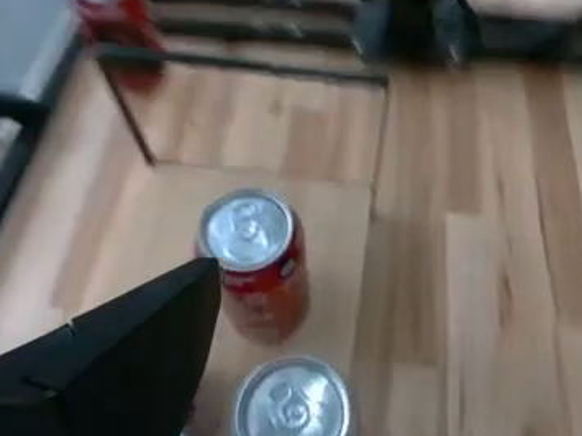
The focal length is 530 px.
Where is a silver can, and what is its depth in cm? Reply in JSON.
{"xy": [294, 428], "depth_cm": 24.1}
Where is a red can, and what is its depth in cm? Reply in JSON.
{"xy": [250, 233], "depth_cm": 30.1}
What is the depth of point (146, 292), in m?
0.086
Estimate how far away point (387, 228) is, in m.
0.495
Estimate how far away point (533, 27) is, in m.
0.604
